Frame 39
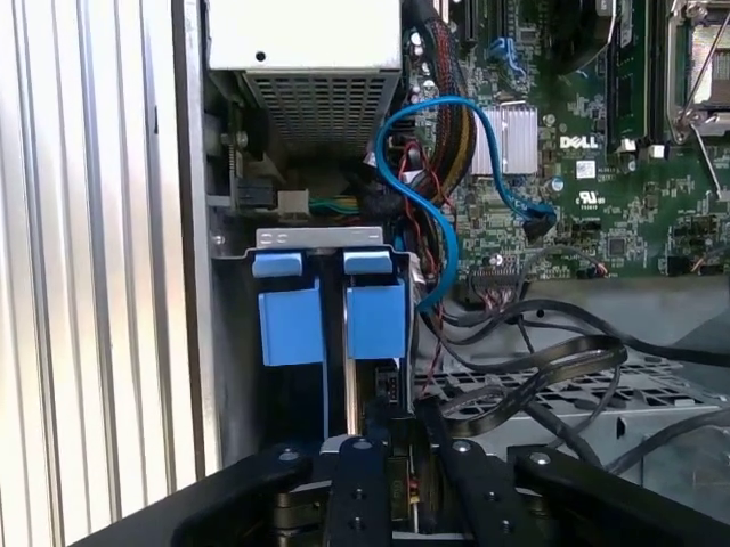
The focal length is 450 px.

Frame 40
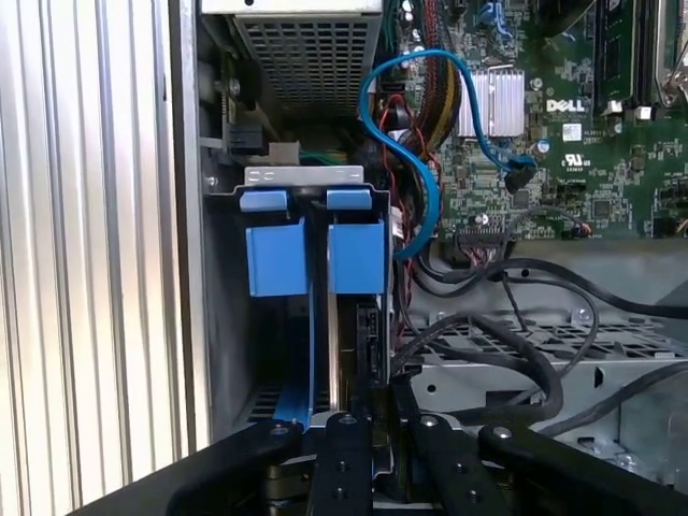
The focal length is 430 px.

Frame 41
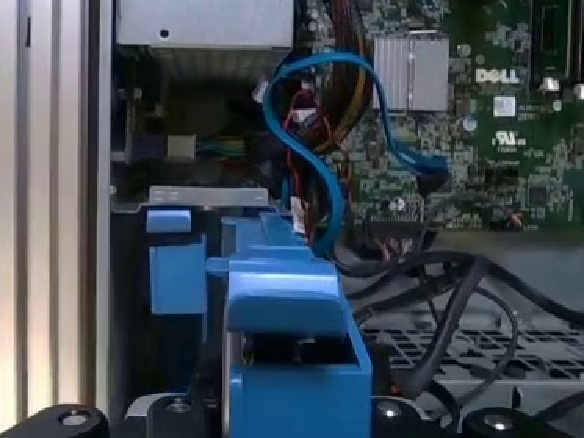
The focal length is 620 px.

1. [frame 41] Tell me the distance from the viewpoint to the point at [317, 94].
Approximately 0.327 meters
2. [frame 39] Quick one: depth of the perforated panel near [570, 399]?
Approximately 0.251 meters
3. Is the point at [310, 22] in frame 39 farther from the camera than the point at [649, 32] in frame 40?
No
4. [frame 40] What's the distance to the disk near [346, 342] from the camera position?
Approximately 0.170 meters
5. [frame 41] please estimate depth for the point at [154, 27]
Approximately 0.211 meters
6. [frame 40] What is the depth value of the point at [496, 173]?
Approximately 0.295 meters
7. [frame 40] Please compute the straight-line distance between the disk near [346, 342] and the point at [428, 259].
Approximately 0.151 meters
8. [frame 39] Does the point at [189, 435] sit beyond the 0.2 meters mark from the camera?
Yes
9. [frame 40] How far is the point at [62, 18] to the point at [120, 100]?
Approximately 0.069 meters
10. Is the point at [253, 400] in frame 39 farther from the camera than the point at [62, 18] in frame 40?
No
